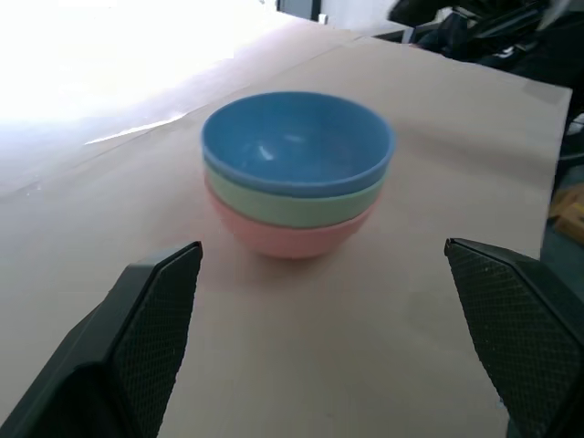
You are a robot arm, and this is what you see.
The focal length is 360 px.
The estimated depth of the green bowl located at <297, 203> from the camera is twenty centimetres.
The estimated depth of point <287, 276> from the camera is twenty-four centimetres.
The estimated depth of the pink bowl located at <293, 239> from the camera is twenty-two centimetres.
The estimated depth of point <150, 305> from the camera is seven centimetres.
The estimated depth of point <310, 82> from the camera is fifty-one centimetres.
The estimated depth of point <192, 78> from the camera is forty-nine centimetres.
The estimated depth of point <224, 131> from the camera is twenty-six centimetres.
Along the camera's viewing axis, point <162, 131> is thirty-eight centimetres out.
